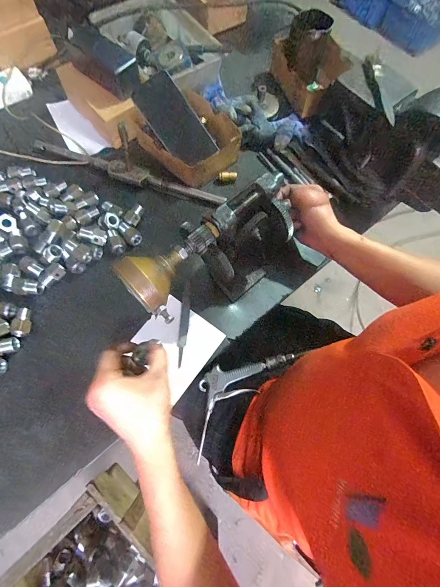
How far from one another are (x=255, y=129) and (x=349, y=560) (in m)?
0.615

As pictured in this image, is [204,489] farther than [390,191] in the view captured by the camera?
Yes

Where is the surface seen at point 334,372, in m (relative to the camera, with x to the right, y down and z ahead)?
(0.125, 0.088, 0.309)

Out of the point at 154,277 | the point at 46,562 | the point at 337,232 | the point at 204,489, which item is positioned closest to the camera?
the point at 154,277

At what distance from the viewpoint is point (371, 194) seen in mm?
553

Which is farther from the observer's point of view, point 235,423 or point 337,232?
point 235,423

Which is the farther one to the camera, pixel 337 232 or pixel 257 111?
pixel 257 111

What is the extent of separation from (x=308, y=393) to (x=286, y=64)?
27.05 inches

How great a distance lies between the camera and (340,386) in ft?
0.905

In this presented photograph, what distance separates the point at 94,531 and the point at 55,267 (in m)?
0.443

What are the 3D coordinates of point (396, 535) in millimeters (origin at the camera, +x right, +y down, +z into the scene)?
(95, 131, 149)

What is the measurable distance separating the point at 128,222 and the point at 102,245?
0.192ft

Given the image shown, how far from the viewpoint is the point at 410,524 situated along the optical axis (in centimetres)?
14.5

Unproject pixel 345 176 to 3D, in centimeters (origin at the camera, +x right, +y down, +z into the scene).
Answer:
(23.6, -21.8, 55.2)

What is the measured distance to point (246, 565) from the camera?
798mm

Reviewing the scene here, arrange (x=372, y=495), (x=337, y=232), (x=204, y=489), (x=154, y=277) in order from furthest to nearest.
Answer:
(x=204, y=489) → (x=337, y=232) → (x=154, y=277) → (x=372, y=495)

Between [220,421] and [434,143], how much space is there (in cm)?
56.8

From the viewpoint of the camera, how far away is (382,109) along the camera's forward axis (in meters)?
0.464

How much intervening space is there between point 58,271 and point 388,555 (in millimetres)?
489

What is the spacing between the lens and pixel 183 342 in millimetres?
424

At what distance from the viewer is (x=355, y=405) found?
23.2cm

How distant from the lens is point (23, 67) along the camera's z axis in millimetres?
600

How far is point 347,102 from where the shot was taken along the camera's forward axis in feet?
1.683
